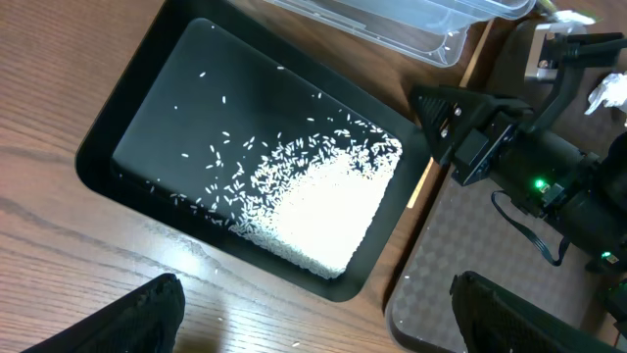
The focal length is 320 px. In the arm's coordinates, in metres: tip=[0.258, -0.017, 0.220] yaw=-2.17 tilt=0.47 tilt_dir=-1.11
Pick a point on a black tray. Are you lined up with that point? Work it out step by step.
Black tray: at (238, 40)
Spot straight below the gripper: (258, 198)
Offset right in the picture ≈ -0.021 m
Offset up in the picture ≈ 0.153 m
Picture right, in the arm's axes = (cos(yaw), sin(yaw)) = (cos(-2.17), sin(-2.17)) = (-0.564, -0.826)
Picture up, in the arm's axes = (-sin(yaw), cos(yaw)) = (0.826, -0.564)
Move = offset right * picture right + offset up * picture up = -0.021 * (-0.564, -0.826) + 0.153 * (0.826, -0.564) = (0.138, -0.069) m
New position = tip + move = (0.258, -0.017) + (0.138, -0.069) = (0.396, -0.086) m
Length of the move = sqrt(0.138^2 + (-0.069)^2) = 0.154 m
Lined up (within 0.02 m)? 0.154 >= 0.02, so no
